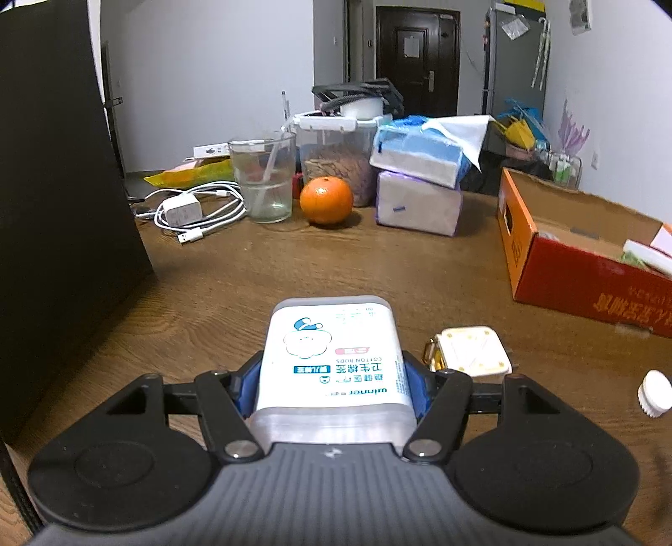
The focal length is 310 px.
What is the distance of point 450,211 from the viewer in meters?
0.339

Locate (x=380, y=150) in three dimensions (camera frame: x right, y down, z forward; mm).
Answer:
(51, -147, 334)

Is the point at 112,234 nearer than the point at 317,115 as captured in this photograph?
Yes

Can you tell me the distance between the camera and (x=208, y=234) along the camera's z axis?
37.2 cm

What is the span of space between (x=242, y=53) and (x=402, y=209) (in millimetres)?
2733

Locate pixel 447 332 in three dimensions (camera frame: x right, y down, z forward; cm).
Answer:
(7.1, 3.3, 18.9)

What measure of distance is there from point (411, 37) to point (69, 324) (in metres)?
4.765

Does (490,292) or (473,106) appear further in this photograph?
(473,106)

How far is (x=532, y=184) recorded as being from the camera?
379 mm

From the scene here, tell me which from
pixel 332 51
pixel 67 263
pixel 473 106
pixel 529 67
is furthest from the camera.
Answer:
pixel 473 106

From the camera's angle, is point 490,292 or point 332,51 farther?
point 332,51

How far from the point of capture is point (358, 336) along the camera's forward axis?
12.8 centimetres

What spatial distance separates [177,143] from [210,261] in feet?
10.752

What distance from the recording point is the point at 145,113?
2.717 m

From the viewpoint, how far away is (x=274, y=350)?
0.124 meters

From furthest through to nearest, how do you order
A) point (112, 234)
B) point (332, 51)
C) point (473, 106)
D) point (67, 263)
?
point (473, 106) → point (332, 51) → point (112, 234) → point (67, 263)

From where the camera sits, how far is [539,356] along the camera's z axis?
204mm

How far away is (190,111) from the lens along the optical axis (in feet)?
8.465

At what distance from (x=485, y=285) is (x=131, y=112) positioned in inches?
160.64

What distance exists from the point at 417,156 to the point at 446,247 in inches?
4.20

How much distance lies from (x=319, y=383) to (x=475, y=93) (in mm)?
4701

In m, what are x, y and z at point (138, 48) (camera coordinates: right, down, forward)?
(-2.178, -2.571, 2.236)

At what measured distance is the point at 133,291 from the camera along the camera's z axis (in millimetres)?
279
